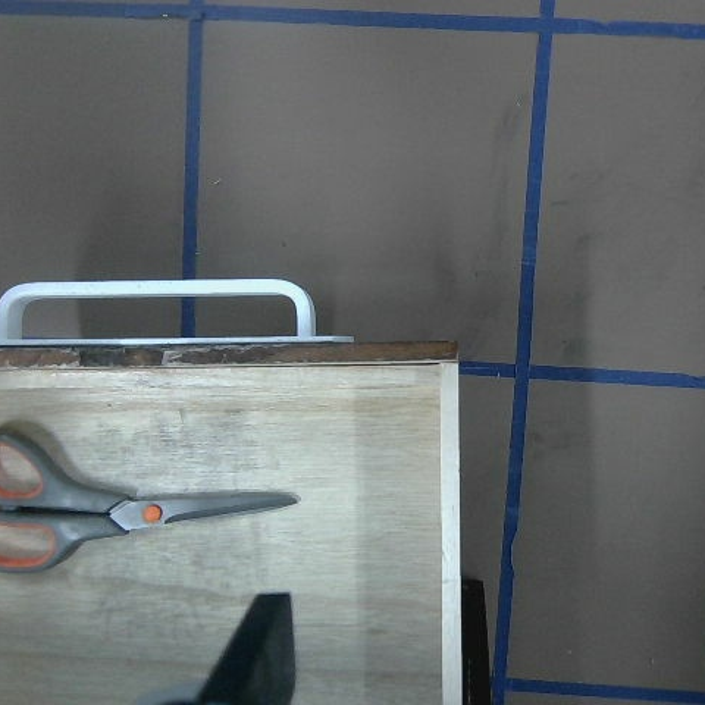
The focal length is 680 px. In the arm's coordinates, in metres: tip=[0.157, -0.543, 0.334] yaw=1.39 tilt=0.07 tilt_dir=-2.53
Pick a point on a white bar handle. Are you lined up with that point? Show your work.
White bar handle: at (9, 312)
Spot straight below the gripper: (485, 411)
Error right in the image ≈ -0.253 m
Error up in the image ≈ 0.077 m
Image right, in the arm's axes = (cos(yaw), sin(yaw)) = (cos(1.39), sin(1.39)) = (0.180, 0.984)
Image up, in the arm's axes = (-sin(yaw), cos(yaw)) = (-0.984, 0.180)
Move = error right × image right + error up × image up = -0.253 × (0.180, 0.984) + 0.077 × (-0.984, 0.180) = (-0.121, -0.235) m
Target = tip + move = (0.157, -0.543) + (-0.121, -0.235) = (0.036, -0.778) m
Distance to move = √((-0.121)² + (-0.235)²) = 0.264 m
Lined up (within 0.02 m)? 0.264 ≥ 0.02, so no
